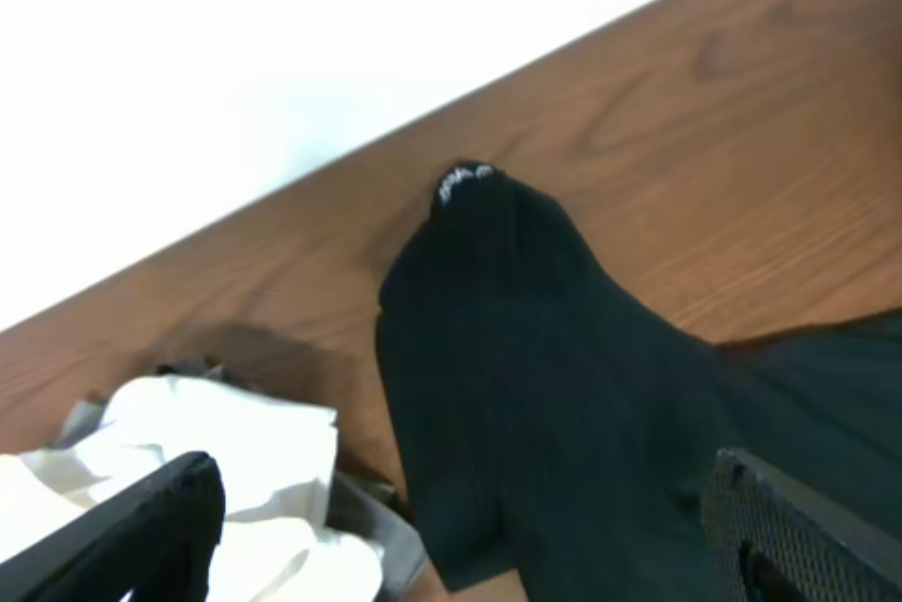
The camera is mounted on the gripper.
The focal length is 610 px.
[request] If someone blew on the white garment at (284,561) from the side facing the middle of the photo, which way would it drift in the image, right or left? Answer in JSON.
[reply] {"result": "left"}
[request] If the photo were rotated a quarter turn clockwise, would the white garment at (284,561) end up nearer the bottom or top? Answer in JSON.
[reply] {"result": "top"}
